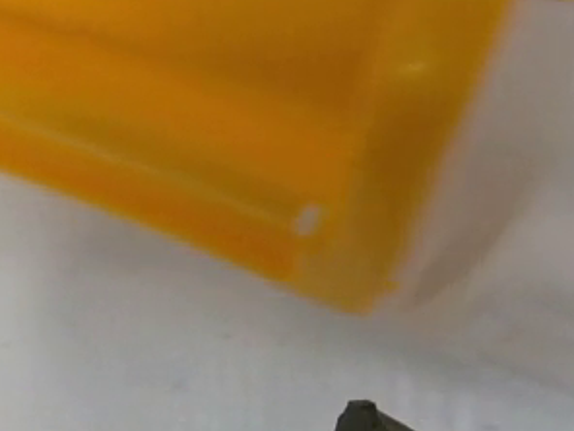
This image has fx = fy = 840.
What depth would a depth sensor at the camera report for the surface at column 446, row 206? [millimeters]
Answer: Around 174 millimeters
What depth would a depth sensor at the camera report for the surface at column 454, row 125? [millimeters]
Answer: Around 169 millimeters
What depth would a depth sensor at the camera report for the surface at column 394, row 329? [millimeters]
Answer: Around 180 millimeters
What depth would a depth sensor at the camera report for the surface at column 8, row 342? [millimeters]
Answer: Around 203 millimeters
What depth would a depth sensor at the camera report for the surface at column 375, row 117? [millimeters]
Answer: Around 170 millimeters
